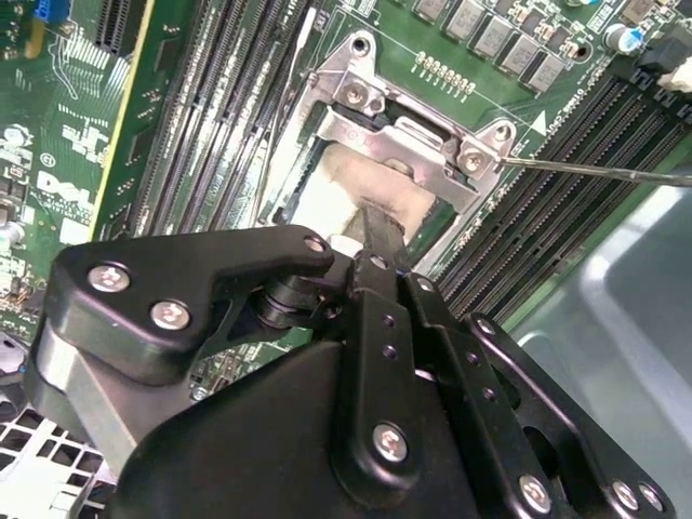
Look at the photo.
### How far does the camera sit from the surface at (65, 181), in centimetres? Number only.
16.3

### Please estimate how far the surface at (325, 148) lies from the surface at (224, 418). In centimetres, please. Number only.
10.4

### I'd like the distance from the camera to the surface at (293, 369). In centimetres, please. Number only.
7.9

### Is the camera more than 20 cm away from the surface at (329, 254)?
no

